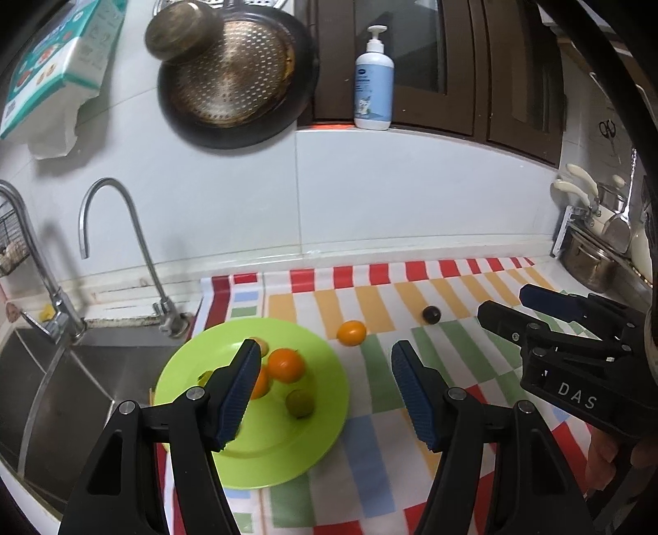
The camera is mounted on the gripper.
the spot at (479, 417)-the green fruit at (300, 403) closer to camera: spot at (479, 417)
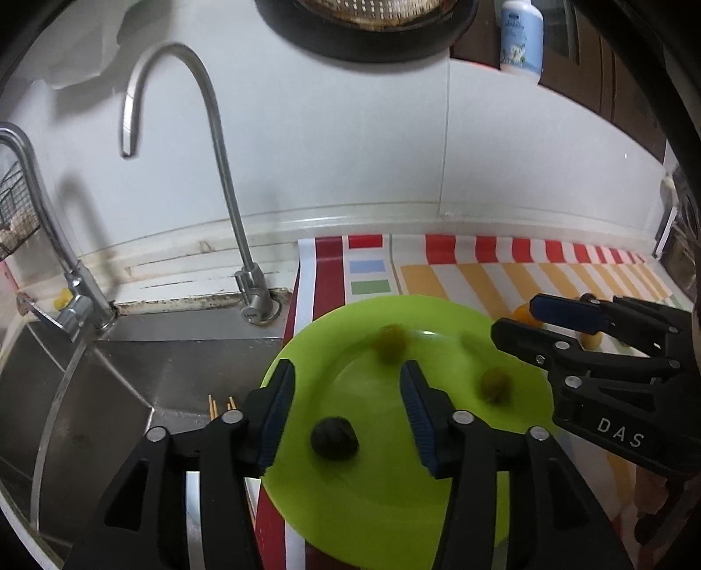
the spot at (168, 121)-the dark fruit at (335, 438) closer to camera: dark fruit at (335, 438)
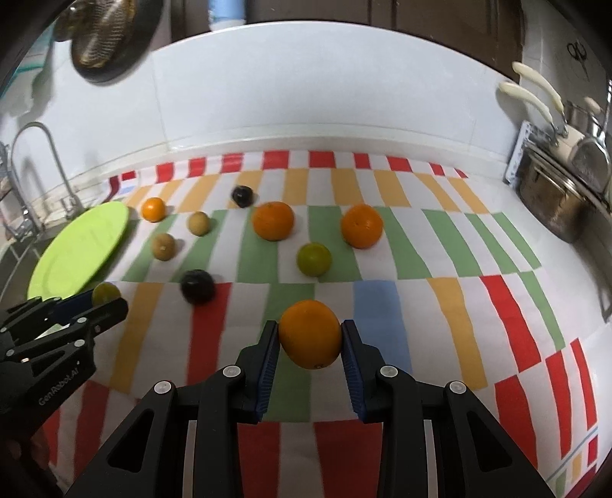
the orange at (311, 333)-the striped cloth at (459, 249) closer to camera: orange
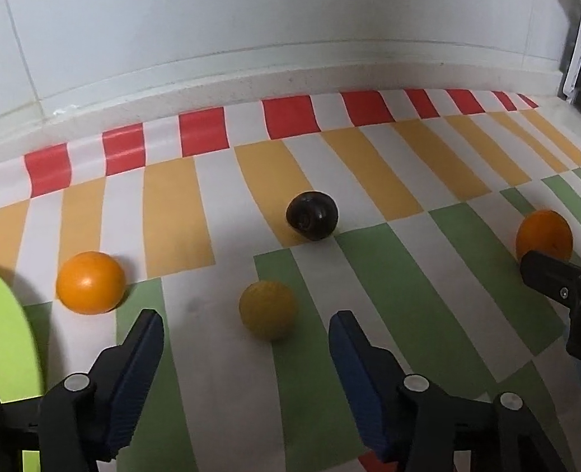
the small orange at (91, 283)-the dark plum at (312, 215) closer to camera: small orange
